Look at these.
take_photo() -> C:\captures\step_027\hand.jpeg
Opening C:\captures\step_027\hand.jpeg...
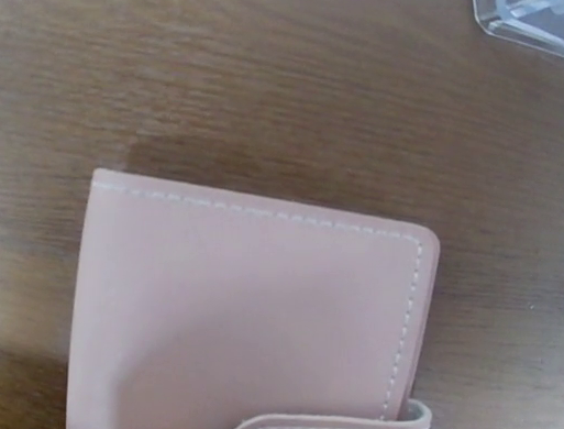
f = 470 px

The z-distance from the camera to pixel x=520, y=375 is 11 centimeters.
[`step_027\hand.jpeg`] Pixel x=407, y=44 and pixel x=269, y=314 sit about 7 centimeters from each other.
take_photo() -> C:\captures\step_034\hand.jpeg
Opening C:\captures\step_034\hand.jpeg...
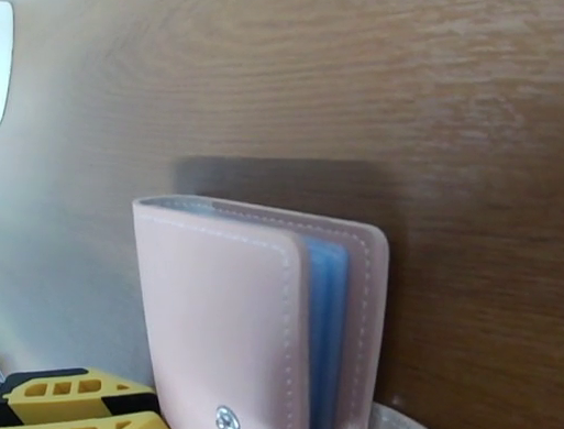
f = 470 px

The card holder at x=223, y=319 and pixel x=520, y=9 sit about 9 centimeters from each other.
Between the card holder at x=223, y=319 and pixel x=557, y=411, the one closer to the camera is pixel x=557, y=411.
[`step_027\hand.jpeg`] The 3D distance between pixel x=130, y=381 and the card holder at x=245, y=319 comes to 3 centimeters.
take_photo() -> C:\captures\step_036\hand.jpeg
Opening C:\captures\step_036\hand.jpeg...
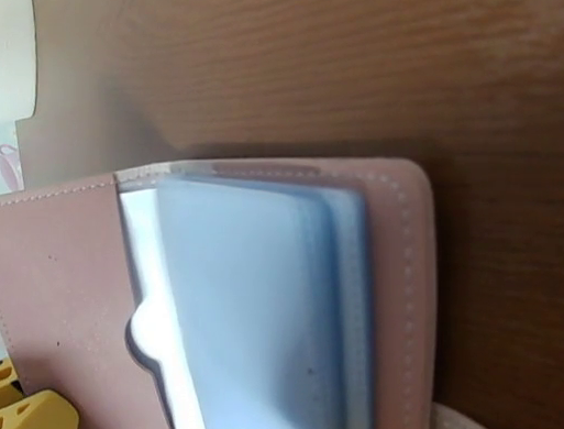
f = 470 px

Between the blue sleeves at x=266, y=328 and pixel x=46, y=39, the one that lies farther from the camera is pixel x=46, y=39.
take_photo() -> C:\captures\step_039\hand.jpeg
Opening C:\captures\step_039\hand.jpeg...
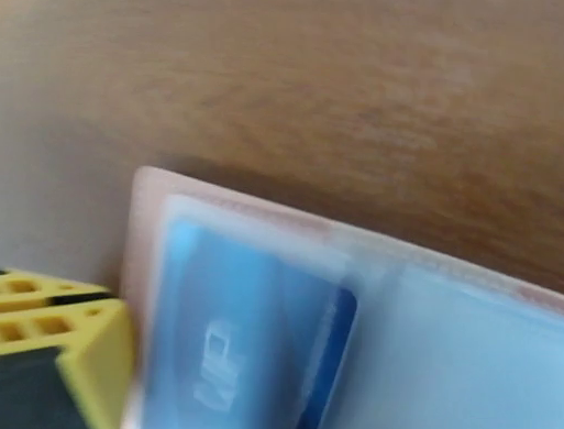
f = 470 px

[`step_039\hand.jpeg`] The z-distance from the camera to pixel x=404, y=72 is 10 centimeters.
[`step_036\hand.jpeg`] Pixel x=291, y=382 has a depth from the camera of 9 centimeters.
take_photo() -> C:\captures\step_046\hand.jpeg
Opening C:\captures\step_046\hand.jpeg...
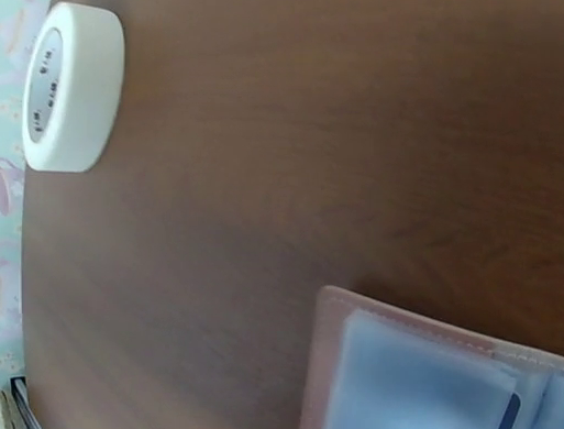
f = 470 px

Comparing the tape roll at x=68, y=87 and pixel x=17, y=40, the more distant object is pixel x=17, y=40.
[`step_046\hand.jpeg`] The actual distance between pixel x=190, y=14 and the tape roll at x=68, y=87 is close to 9 centimeters.
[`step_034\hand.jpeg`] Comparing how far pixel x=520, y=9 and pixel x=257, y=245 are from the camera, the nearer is pixel x=520, y=9.
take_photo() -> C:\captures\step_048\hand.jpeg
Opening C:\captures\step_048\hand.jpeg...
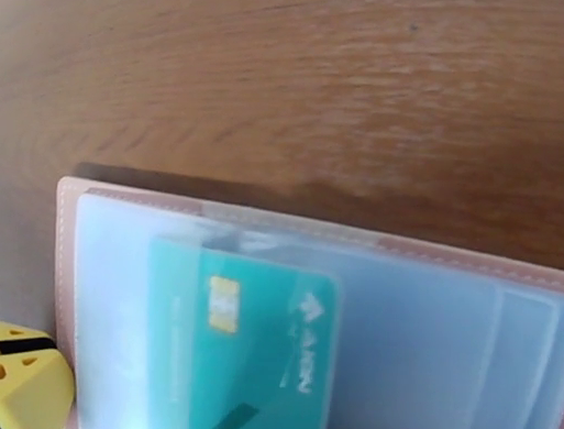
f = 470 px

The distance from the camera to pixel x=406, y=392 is 9 centimeters.
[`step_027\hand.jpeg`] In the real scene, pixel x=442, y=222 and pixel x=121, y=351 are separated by 8 centimeters, point to point.
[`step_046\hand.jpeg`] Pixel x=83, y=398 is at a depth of 31 centimeters.
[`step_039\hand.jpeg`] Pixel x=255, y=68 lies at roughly 12 centimeters from the camera.
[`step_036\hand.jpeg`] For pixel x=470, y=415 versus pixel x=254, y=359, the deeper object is pixel x=254, y=359.
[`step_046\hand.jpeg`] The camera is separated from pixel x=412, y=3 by 13 centimeters.
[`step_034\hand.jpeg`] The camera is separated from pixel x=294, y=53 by 11 centimeters.
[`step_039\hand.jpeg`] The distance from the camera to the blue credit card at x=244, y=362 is 12 centimeters.
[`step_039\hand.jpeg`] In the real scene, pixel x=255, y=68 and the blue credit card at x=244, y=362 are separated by 8 centimeters, point to point.
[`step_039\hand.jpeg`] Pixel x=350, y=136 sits 11 centimeters from the camera.
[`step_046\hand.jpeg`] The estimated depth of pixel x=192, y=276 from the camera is 21 centimeters.
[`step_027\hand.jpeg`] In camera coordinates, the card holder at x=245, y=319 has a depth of 9 centimeters.
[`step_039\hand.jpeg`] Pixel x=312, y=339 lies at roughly 11 centimeters from the camera.
